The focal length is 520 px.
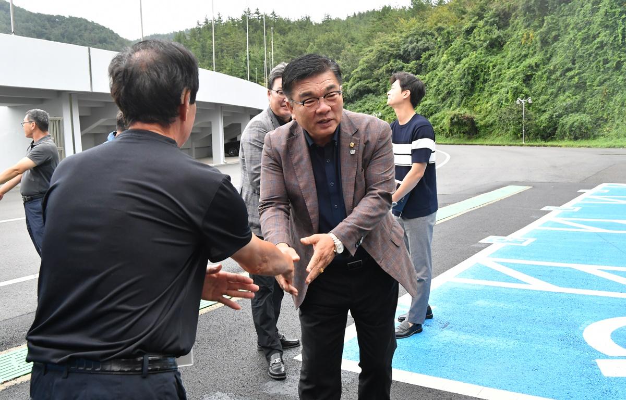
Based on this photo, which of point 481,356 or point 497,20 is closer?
point 481,356

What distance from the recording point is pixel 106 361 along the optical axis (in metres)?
1.57

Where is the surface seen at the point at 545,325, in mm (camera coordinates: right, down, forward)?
(2120, 1144, 4738)

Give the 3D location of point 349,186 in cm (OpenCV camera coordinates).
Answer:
(19, -7, 272)

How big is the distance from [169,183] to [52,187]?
0.40 metres

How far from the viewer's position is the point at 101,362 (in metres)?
1.57

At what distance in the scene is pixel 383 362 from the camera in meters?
2.80

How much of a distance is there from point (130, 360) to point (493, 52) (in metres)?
57.0

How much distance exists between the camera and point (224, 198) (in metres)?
1.70

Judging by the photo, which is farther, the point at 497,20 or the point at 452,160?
the point at 497,20

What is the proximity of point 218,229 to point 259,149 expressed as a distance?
7.83 feet

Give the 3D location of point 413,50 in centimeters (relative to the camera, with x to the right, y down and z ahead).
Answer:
(1293, -1915, 6656)

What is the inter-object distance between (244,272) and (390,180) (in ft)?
14.9

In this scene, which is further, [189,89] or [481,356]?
[481,356]

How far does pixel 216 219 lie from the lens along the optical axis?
1.71 meters

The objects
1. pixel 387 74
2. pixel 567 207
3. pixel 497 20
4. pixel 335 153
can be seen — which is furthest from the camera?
pixel 387 74

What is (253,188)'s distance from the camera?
409 centimetres

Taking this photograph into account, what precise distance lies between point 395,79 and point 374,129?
6.50 feet

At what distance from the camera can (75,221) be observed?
1586mm

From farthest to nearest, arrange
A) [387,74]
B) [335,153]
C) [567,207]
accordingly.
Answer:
[387,74], [567,207], [335,153]

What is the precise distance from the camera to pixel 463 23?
5966 centimetres

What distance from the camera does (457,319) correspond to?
4.99 metres

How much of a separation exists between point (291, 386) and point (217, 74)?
24.6 metres
